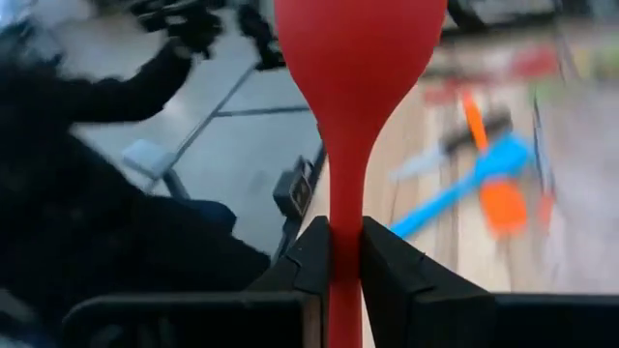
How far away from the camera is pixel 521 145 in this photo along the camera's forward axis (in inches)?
14.63

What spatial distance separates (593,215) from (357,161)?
347mm

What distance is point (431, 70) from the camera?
0.588 meters

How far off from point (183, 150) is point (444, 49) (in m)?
2.215

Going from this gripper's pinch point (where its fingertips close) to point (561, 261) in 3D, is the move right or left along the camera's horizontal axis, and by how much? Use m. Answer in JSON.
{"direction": "right", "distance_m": 0.222}

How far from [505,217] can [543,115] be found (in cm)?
19.2

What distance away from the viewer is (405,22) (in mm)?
78

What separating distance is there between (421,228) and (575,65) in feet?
1.273

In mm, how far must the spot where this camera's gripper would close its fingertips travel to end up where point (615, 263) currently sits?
310

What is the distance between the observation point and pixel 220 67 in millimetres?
3537

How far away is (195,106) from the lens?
2.960 metres

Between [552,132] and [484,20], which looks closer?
[552,132]

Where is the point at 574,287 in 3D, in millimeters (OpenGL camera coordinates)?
(229, -100, -267)

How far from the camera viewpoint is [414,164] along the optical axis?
427mm

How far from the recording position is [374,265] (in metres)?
0.081

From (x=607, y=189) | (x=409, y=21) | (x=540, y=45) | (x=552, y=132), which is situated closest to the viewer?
(x=409, y=21)

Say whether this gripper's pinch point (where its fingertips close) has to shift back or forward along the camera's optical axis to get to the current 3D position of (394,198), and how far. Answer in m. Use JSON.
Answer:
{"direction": "forward", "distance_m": 0.285}

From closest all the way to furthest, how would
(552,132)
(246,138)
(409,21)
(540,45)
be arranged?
(409,21) → (552,132) → (540,45) → (246,138)

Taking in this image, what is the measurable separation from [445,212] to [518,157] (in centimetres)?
11.1

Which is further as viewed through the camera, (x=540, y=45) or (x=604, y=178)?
(x=540, y=45)

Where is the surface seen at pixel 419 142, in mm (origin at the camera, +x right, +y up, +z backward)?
(157, 46, -456)

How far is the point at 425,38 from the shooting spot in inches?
3.19

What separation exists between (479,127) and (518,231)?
0.166 metres

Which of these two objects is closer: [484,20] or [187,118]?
[484,20]

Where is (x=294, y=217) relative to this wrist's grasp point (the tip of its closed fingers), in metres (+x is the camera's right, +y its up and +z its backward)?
(-0.035, -0.039, -0.300)

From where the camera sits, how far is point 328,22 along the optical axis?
0.077m

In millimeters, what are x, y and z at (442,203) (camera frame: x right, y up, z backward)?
(153, -35, -363)
